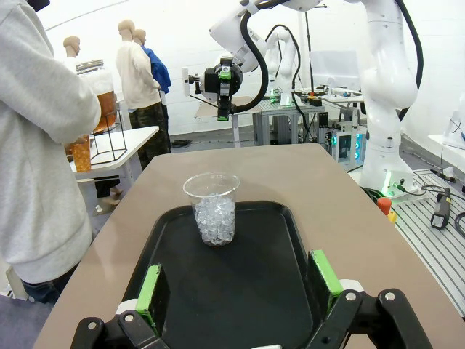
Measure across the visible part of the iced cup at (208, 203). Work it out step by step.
Actual span ≈ 12.2 cm
Edges: (205, 243), (212, 172)
Span in pixels = √((212 - 205)² + (243 - 172)²) = 71 px
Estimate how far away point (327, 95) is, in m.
2.333
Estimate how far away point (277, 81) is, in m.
2.350
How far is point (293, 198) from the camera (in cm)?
56.6
